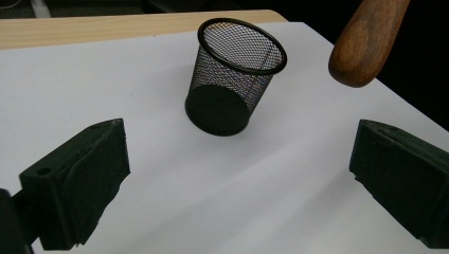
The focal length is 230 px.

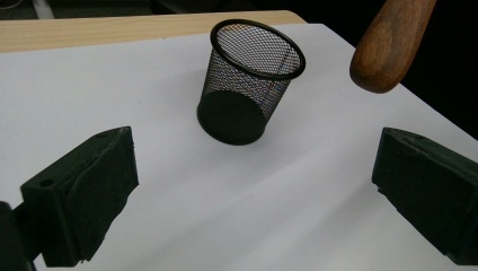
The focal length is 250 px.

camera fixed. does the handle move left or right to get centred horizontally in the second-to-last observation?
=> Left
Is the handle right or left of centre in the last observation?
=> Right
